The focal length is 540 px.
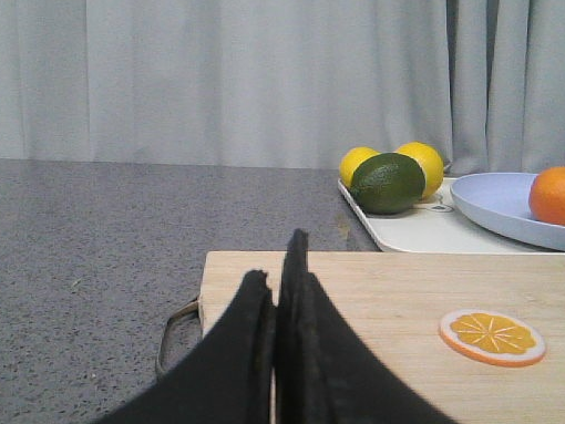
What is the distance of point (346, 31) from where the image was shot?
2.445ft

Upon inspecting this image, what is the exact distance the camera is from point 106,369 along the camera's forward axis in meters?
0.303

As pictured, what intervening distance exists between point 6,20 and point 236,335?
752 mm

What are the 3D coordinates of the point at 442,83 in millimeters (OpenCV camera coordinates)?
(226, -181, 760)

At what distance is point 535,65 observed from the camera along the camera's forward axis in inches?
30.99

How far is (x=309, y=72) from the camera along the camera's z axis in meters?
0.760

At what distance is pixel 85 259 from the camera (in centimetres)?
44.8

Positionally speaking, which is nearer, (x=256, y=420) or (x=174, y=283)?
(x=256, y=420)

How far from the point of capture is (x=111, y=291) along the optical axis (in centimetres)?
39.2

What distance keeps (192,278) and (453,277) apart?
0.645 ft

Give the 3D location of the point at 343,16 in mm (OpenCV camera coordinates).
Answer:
(85, -270, 739)

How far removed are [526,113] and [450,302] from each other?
0.552 meters

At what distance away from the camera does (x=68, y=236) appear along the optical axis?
0.497 m

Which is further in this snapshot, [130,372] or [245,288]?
[130,372]

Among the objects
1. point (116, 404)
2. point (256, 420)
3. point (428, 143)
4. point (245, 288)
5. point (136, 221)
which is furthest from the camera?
point (428, 143)

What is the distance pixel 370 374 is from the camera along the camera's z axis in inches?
3.13

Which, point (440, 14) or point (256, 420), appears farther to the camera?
point (440, 14)

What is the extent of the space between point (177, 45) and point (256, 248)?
1.240 feet

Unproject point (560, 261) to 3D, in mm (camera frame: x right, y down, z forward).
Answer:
(224, 40, 443)

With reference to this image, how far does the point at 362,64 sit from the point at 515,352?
541 mm

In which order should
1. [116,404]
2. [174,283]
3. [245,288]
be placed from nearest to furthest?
[245,288], [116,404], [174,283]

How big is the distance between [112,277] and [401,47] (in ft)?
1.750

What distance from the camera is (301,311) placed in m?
0.099
